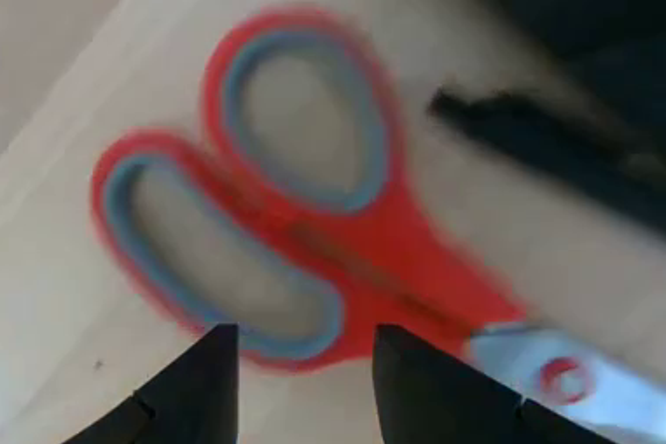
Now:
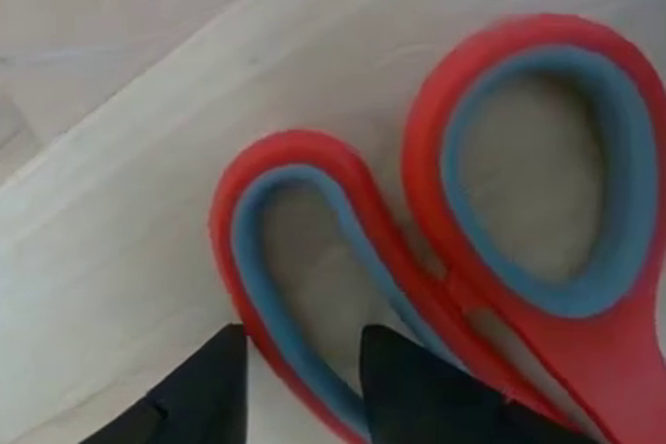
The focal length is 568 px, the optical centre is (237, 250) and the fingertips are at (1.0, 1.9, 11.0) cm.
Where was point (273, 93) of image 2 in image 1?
[115, 114]
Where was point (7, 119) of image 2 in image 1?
out of view
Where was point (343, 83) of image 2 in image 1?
[159, 93]
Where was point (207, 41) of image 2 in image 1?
[62, 93]
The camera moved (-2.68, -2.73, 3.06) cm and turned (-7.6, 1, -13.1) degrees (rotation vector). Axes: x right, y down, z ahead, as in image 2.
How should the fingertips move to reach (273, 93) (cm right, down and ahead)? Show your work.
Match in image 1: (115, 114)
Lens distortion: small
Corrected for the turn = (115, 114) rotated by (7.6, -1, 13.1) degrees = (143, 4)
Disparity in x = 143 − 273 = -130 px
Pixels from centre = 143 − 237 = -94 px
Depth = (focal length × move right − pixels from centre × move ahead) / disparity = (568 × (-2.68) − (-94) × 3.06) / (-130) = (-1522.24 − (-287.64)) / (-130) = -1234.6 / (-130) = 9.5 cm
Right of the camera = (x − centre x) × depth / focal length = (273 − 237) × 9.5 / 568 = 0.6 cm
Down from the camera = (y − centre y) × depth / focal length = (93 − 250) × 9.5 / 568 = -2.6 cm
From the fingertips = (right, down, depth) − fingertips = (0.6, -2.6, 9.5) − (1.0, 1.9, 11.0) = (-0.4, -4.5, -1.5) cm
Between the fingers? no
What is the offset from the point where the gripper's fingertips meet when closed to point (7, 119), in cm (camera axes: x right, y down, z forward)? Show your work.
Match in image 1: out of view, so can't triangulate
Estimated depth ≈ 10.2 cm
Right of the camera = (x − centre x) × depth / focal length = (7 − 237) × 10.2 / 568 = -4.1 cm
Down from the camera = (y − centre y) × depth / focal length = (119 − 250) × 10.2 / 568 = -2.4 cm
From the fingertips = (right, down, depth) − fingertips = (-4.1, -2.4, 10.2) − (1.0, 1.9, 11.0) = (-5.1, -4.3, -0.8) cm
Between the fingers? no
